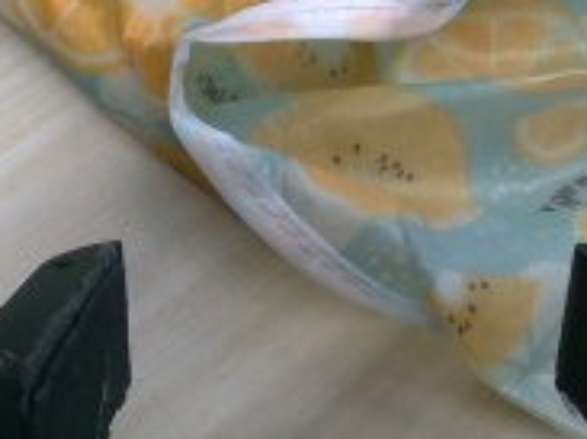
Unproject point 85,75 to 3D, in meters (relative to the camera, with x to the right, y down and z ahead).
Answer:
(-0.050, -0.034, 0.168)

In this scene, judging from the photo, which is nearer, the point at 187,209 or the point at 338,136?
the point at 338,136

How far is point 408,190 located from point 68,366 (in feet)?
0.27

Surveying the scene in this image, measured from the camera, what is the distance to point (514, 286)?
0.12 metres

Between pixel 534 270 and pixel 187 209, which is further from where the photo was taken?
pixel 187 209

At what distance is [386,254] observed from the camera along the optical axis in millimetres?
120

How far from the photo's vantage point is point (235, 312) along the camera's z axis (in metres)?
0.15

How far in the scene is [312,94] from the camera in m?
0.14

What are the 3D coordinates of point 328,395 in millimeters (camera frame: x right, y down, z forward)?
(8, 38, 148)

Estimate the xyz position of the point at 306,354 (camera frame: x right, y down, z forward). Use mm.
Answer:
(3, 30, 151)

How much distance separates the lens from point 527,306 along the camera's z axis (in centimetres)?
12.6

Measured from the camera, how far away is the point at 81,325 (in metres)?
0.08

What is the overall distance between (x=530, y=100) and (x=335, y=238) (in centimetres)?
5.4

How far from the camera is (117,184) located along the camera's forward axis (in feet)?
0.54

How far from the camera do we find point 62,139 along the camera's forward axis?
0.551 ft

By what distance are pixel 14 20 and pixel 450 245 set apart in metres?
0.12

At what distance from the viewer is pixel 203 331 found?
152mm

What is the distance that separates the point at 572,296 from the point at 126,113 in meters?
0.11

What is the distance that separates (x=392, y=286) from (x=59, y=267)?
0.189 feet

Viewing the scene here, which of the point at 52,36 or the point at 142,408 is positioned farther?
the point at 52,36

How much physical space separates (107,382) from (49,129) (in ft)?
0.31
